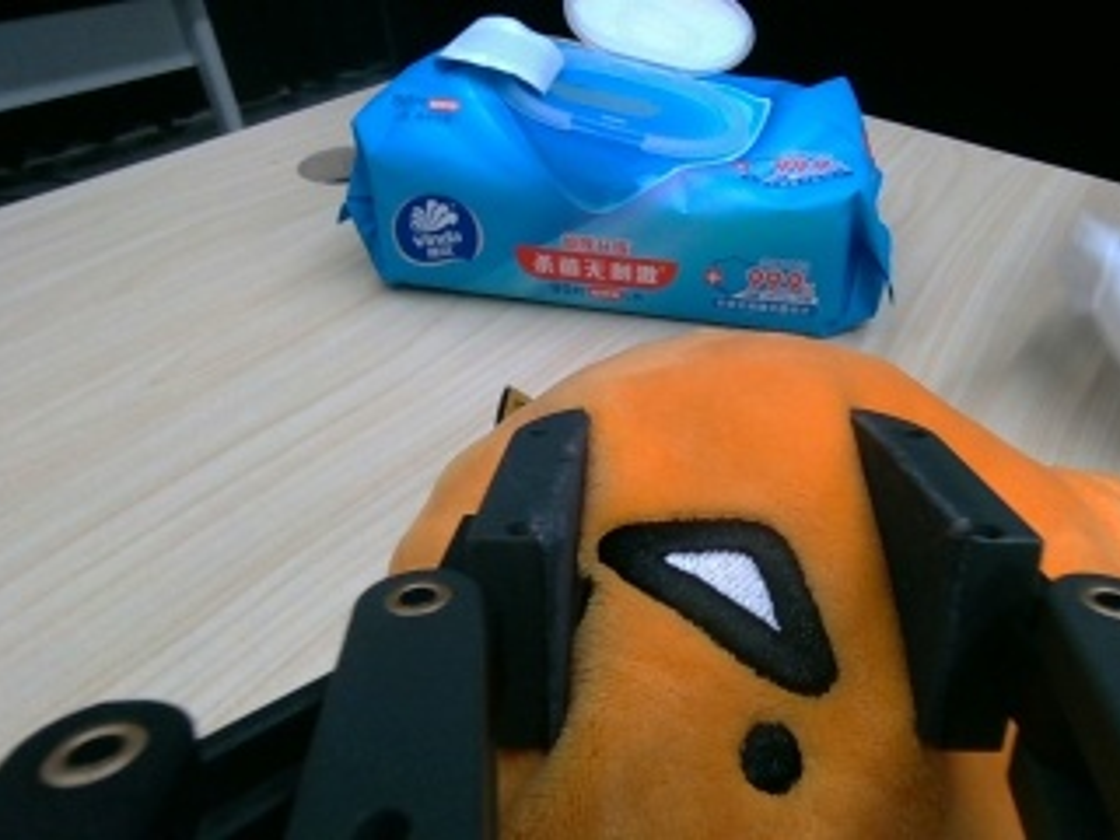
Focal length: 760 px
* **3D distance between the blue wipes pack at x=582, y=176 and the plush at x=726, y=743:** 0.228 m.
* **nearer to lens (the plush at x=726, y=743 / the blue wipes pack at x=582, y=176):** The plush.
